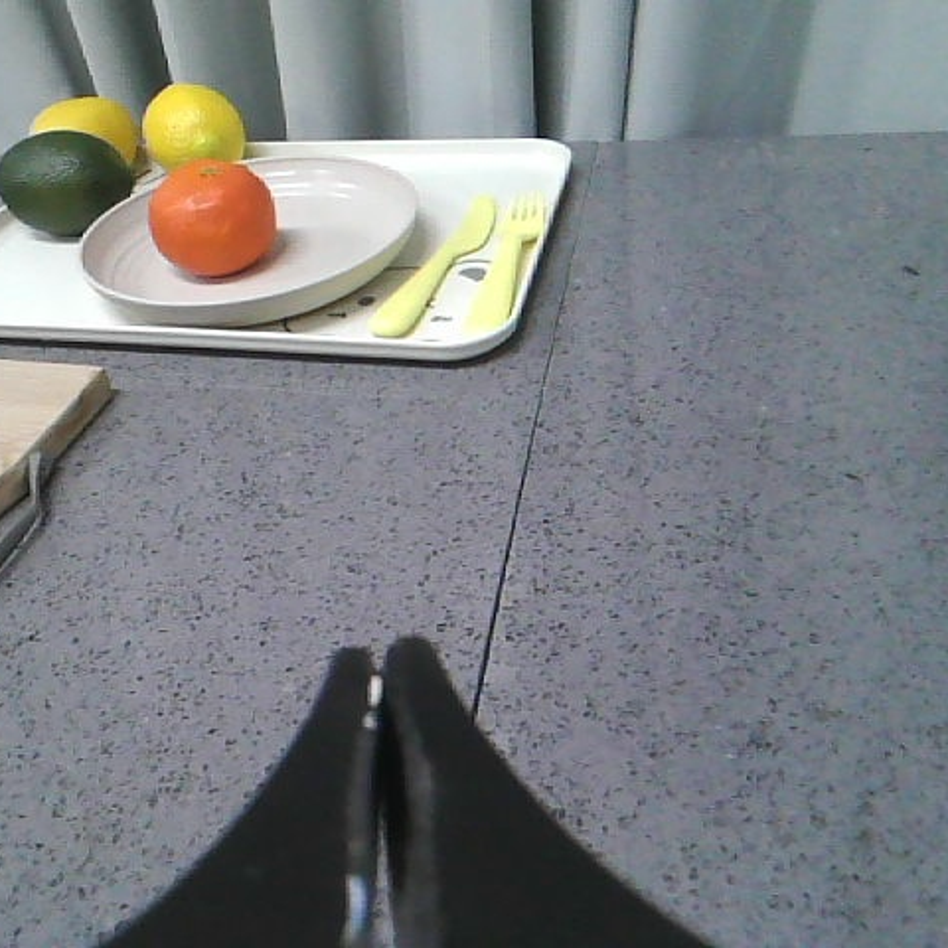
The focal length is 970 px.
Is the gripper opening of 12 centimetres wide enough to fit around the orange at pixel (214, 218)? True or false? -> True
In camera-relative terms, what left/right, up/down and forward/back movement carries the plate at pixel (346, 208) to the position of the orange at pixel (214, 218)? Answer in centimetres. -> Left by 7.0 centimetres, then down by 2.6 centimetres, then back by 8.4 centimetres
